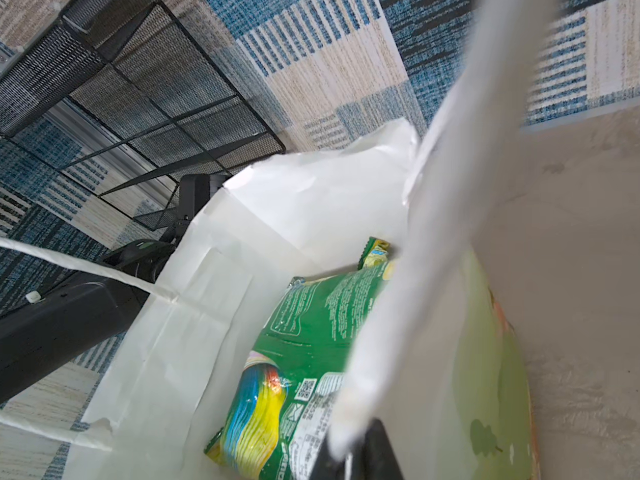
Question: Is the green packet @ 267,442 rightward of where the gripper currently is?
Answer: No

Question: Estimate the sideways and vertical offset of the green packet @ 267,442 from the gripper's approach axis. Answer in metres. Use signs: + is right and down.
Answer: [-0.044, 0.076]

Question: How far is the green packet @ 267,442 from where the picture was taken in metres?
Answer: 0.178

